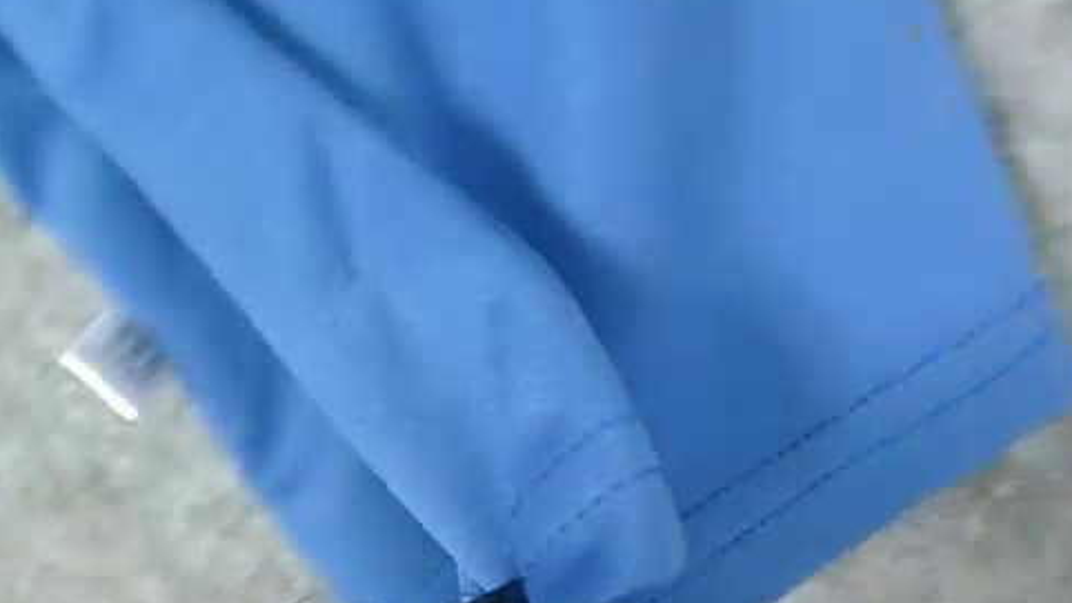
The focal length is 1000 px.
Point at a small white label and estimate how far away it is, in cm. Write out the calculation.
Location: (103, 374)
Edge pixels: (85, 332), (152, 393)
Apparent size = sqrt((152 - 85)^2 + (393 - 332)^2) = 91 px
Real size ≈ 1.5 cm
Depth = focal length * real size / apparent size = 1000 * 1.5 / 91 = 16.5 cm
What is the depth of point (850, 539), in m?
0.175
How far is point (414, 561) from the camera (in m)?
0.172
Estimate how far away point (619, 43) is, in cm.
14.4
